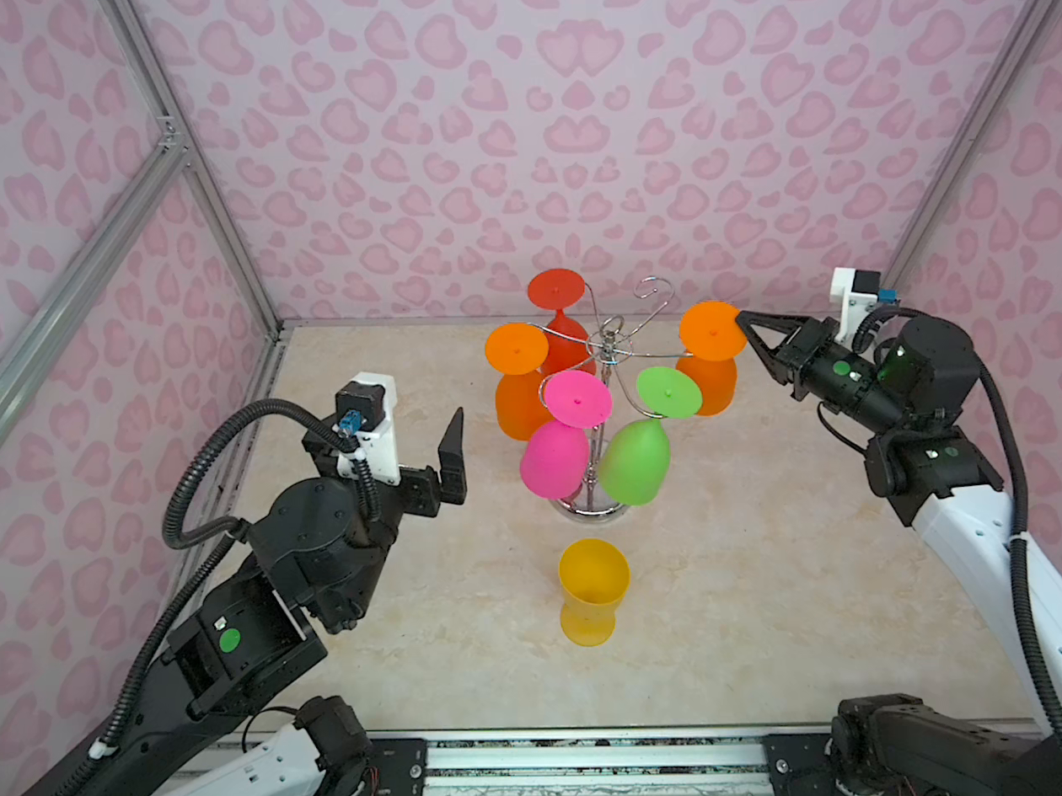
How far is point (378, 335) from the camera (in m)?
1.217
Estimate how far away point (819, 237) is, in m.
1.129
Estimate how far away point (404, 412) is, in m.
1.095
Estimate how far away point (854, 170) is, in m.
1.028
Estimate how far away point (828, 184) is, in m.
1.050
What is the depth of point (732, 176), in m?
1.036
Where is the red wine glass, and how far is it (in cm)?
(558, 290), 81.5 cm
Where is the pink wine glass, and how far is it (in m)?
(555, 461), 0.767 m
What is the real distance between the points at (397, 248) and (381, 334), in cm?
17.8
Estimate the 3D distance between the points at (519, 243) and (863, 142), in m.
0.578
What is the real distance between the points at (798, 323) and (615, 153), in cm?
47.9
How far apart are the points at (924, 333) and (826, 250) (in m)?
0.658
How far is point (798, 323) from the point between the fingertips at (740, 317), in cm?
6.7
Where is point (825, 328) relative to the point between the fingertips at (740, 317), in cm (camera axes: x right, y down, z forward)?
5.6, 1.9, -8.9
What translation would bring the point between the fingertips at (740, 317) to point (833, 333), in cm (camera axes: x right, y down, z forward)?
6.6, 2.4, -8.3
